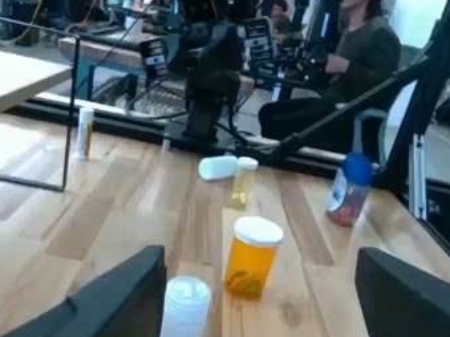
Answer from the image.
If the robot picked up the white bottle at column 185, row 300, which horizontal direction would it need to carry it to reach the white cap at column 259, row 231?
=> right
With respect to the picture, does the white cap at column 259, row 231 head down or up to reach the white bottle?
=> down
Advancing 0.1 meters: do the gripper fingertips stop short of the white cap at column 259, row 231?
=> Yep
